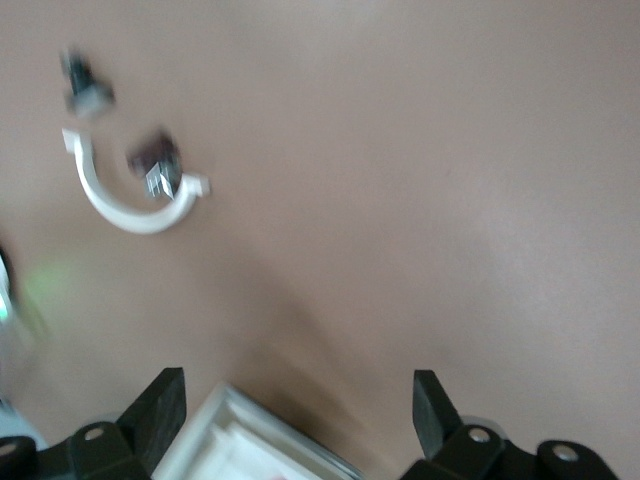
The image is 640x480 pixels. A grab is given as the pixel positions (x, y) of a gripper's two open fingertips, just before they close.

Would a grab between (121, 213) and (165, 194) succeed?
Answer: No

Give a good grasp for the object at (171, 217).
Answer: [[143, 136], [156, 203]]

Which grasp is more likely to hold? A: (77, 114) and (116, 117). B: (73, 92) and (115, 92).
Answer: B

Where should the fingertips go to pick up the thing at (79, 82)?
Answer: [[75, 51], [94, 117]]

